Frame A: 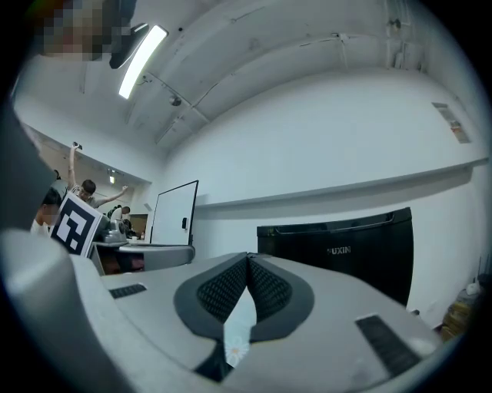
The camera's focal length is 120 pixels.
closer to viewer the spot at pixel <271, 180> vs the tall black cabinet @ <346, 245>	the tall black cabinet @ <346, 245>
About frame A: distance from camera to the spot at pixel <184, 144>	216cm
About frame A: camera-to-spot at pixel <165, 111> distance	174cm
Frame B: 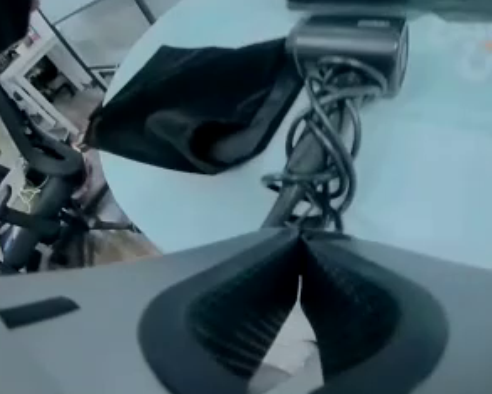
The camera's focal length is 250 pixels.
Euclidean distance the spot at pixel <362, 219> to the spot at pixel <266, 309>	10cm
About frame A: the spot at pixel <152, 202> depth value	221cm
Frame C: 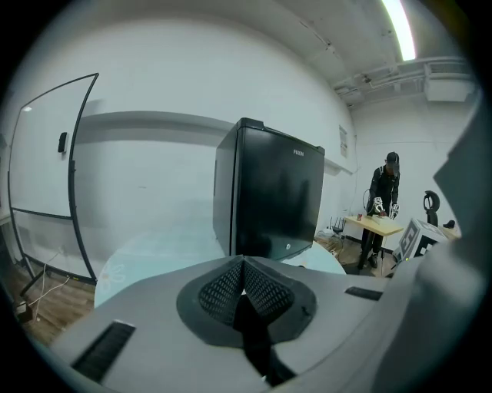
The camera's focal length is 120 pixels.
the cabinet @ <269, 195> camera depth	33cm
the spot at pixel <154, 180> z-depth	67cm
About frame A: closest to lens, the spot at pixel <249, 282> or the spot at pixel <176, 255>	the spot at pixel <249, 282>
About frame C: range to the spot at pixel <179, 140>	70cm
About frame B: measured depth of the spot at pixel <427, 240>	15cm
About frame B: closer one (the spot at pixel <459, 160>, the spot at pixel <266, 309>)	the spot at pixel <266, 309>
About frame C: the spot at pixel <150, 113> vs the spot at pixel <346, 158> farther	the spot at pixel <346, 158>
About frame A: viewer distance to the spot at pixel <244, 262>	10cm
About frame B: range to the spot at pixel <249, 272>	9cm
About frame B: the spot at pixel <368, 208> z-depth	17cm
